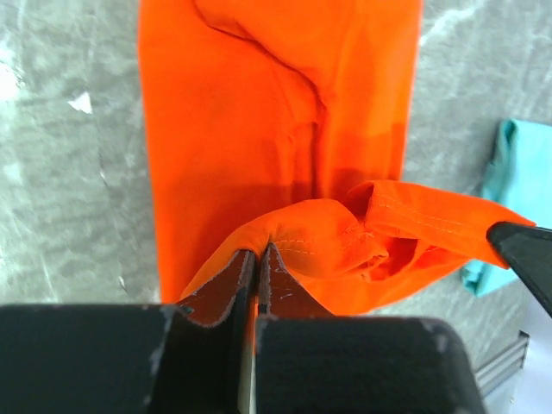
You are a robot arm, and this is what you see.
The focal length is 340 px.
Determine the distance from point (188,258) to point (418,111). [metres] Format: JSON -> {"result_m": 0.235}
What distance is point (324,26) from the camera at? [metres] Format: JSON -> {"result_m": 0.199}
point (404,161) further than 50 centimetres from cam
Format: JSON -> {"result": false}
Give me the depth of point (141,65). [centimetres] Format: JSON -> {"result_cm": 17.4}
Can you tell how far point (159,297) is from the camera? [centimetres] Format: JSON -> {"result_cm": 21.9}
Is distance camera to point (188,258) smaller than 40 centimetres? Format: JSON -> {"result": true}
